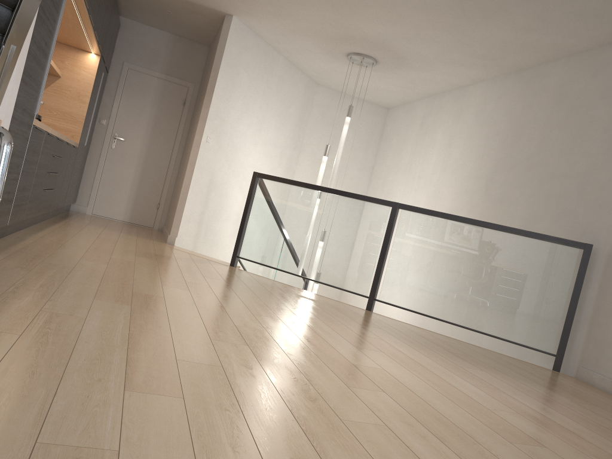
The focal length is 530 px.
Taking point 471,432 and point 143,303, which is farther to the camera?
point 143,303

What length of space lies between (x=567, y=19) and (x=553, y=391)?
2878mm

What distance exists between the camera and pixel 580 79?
4648 mm

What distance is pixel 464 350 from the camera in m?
3.92

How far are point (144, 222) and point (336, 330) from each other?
188 inches

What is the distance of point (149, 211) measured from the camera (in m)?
7.46

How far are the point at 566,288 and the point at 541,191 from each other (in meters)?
1.06

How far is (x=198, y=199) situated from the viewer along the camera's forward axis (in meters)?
6.21

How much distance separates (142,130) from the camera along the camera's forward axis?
7.34m

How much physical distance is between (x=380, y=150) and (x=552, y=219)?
4.02 meters

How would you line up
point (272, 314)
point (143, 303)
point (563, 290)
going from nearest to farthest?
point (143, 303) → point (272, 314) → point (563, 290)

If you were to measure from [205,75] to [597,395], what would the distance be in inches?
219

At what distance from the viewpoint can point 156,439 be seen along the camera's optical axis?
1.34 metres

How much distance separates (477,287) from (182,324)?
8.87ft

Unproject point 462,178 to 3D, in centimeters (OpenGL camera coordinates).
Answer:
(177, 57, -599)

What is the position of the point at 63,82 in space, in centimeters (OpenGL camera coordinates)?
(-269, 164, -589)

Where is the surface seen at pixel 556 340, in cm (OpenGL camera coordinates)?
(200, -89, -422)

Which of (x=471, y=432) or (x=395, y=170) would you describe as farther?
(x=395, y=170)

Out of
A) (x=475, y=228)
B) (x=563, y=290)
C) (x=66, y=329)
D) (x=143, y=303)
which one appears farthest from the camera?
(x=475, y=228)

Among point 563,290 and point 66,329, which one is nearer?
point 66,329

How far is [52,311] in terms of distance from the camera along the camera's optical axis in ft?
7.27

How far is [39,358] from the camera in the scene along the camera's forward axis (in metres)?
1.67

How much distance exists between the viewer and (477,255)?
173 inches
